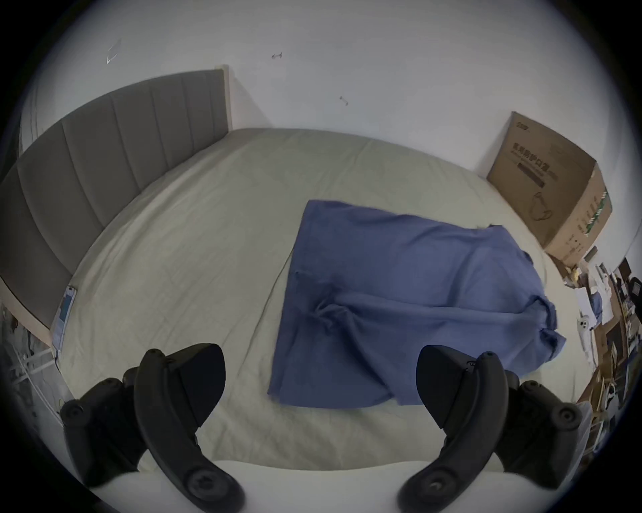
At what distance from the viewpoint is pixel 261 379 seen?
0.162 meters

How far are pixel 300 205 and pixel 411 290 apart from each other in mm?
246

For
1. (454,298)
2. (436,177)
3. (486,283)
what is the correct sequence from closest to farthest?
(454,298), (486,283), (436,177)

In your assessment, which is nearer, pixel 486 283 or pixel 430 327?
pixel 430 327

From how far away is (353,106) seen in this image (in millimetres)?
703

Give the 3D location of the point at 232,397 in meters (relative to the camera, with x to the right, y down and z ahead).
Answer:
(-0.089, 0.142, 0.143)

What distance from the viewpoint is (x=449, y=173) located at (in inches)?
24.97

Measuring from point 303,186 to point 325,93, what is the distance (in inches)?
26.37

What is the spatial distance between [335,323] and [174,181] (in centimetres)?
55.4

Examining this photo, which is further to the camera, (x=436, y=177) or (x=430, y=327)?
(x=436, y=177)

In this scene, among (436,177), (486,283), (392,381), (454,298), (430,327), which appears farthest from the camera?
(436,177)

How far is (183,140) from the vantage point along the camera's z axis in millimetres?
491

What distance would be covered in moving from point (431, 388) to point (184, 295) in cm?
27.7

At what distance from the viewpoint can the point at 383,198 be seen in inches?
15.75

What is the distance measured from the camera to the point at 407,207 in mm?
390

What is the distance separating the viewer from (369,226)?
1.070 feet

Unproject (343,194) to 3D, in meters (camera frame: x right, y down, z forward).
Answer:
(0.048, -0.135, 0.391)

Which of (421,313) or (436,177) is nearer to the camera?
(421,313)

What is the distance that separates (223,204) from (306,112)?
0.739 meters

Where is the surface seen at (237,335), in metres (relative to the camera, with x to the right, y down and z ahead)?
(-0.094, 0.088, 0.189)

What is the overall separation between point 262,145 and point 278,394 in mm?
707

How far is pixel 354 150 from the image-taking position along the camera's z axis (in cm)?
61.1

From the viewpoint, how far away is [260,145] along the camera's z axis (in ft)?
1.923
